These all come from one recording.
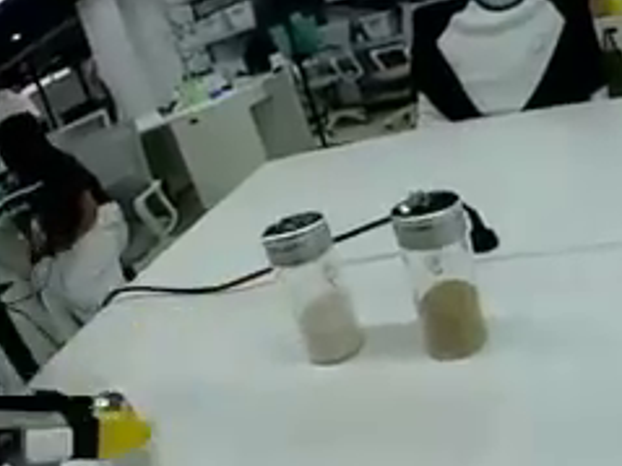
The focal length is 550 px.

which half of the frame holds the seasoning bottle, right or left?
right

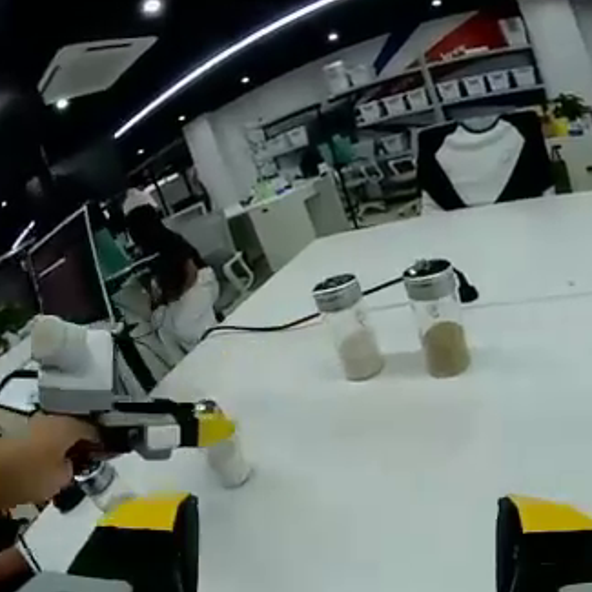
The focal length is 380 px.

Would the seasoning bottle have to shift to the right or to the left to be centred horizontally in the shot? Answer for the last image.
left

